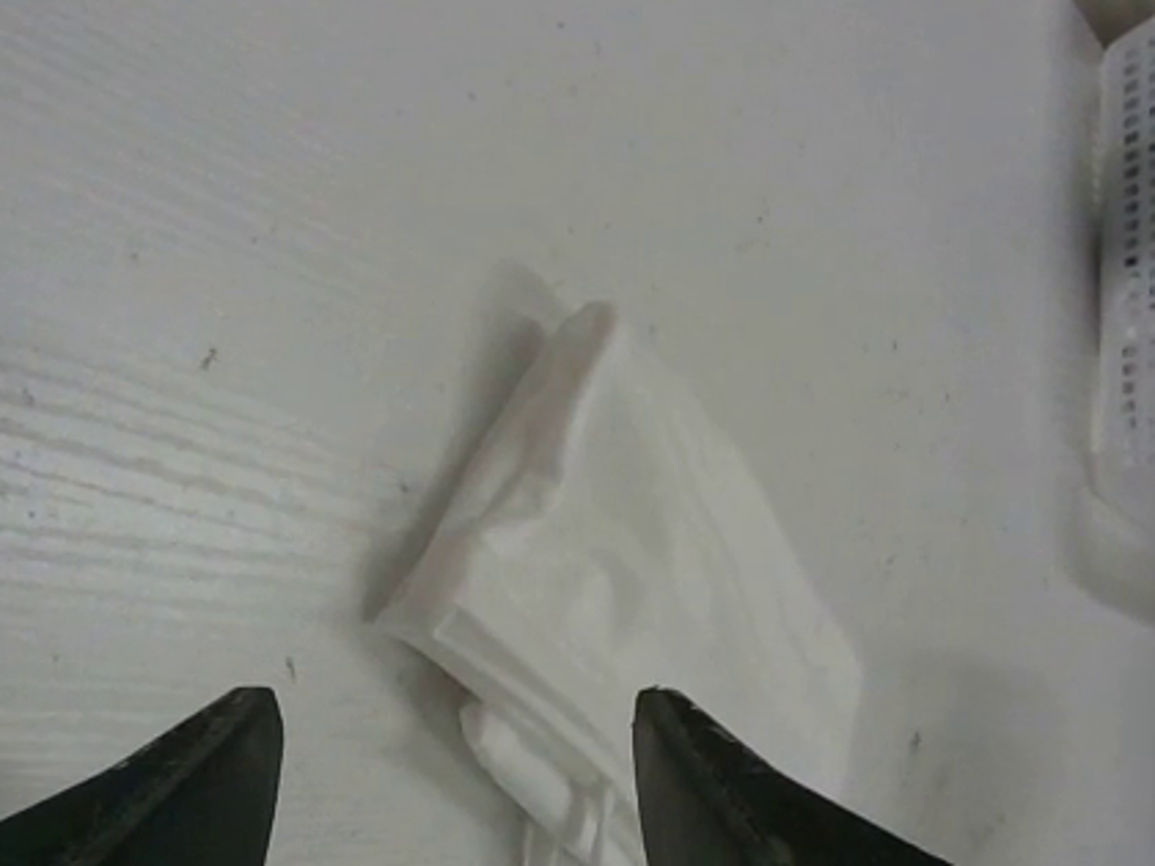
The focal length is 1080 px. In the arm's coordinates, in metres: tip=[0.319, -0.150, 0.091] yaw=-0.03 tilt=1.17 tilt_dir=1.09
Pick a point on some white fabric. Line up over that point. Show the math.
White fabric: pixel (606, 559)
Spot straight below the gripper: (167, 710)
Error right in the image ≈ 0.103 m
Error up in the image ≈ 0.035 m
Image right, in the arm's axes = (cos(yaw), sin(yaw)) = (cos(-0.03), sin(-0.03)) = (1.000, -0.030)
Image up, in the arm's axes = (-sin(yaw), cos(yaw)) = (0.030, 1.000)
Move = error right × image right + error up × image up = 0.103 × (1.000, -0.030) + 0.035 × (0.030, 1.000) = (0.104, 0.032) m
New position = tip + move = (0.319, -0.150) + (0.104, 0.032) = (0.423, -0.118) m
Length of the move = √(0.104² + 0.032²) = 0.109 m
Already lined up (within 0.02 m)? 0.109 ≥ 0.02, so no
